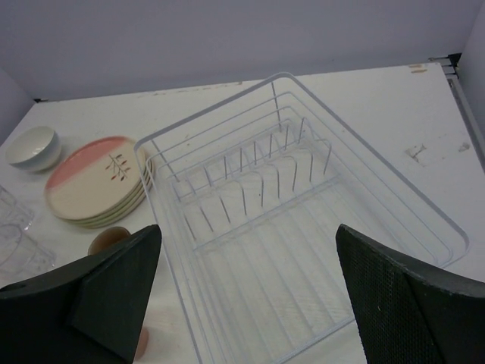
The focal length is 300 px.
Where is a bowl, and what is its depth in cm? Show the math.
Pixel: (34, 152)
Edge pixels: (6, 159), (59, 141)
Span in the image = √((59 − 6)² + (159 − 141)²) = 56 px
True span ≈ 11.7 cm
Depth = focal length × true span / span in the image = 300 × 11.7 / 56 = 62.7 cm
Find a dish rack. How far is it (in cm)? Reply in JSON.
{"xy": [258, 178], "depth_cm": 55.0}
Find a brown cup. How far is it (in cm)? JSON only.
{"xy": [111, 235], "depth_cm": 46.1}
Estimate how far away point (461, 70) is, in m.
0.628
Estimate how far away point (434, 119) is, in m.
0.542
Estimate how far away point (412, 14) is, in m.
0.586
